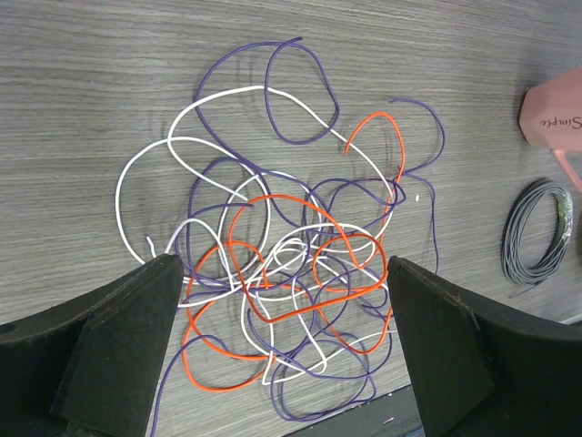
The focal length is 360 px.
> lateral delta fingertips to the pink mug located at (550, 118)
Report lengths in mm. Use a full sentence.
To line the gripper up with the pink mug located at (550, 118), it needs to move 240 mm to the right.
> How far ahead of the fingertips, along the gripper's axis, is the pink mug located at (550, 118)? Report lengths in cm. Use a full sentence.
Counting only the direction the gripper points, the pink mug located at (550, 118) is ahead of the jaw tips by 19.2 cm.
